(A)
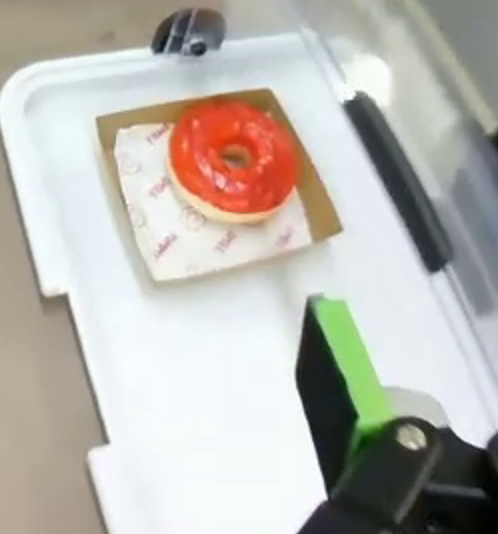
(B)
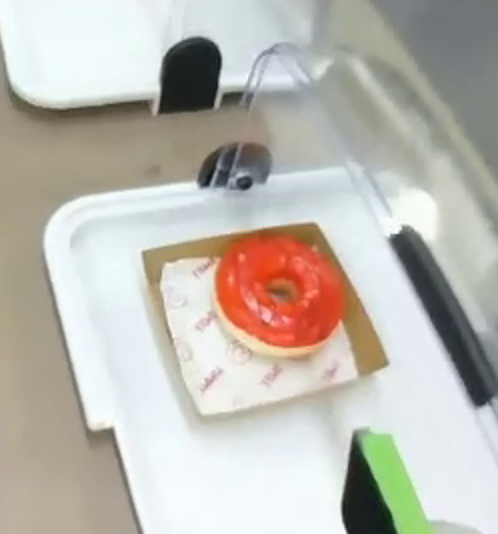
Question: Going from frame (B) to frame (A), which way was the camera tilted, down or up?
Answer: down

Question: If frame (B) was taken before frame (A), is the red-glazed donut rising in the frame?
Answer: yes

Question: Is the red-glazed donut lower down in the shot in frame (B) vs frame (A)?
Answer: yes

